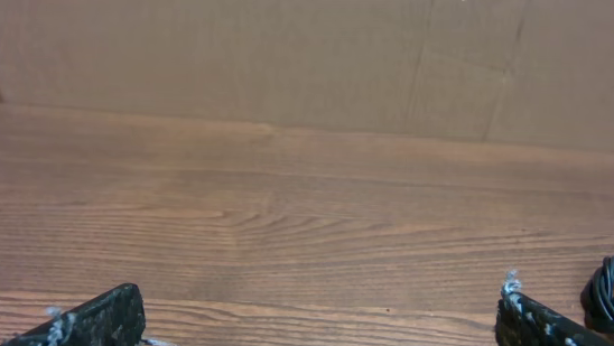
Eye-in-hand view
0.19 m: is the point at (210, 279) farther than that from the camera?
Yes.
What's the distance to the point at (119, 209) from the camera position?
0.397 m.
Based on this photo, what's the distance between the point at (537, 170) and the point at (414, 72)?
0.243 m.
From where this photo was taken, how far away is the point at (500, 289)?
0.325 m.
Checking: how far is the point at (537, 170) from my camera right now?
0.537 m.
How far from the camera would you say the point at (414, 72) is?
0.574 m.
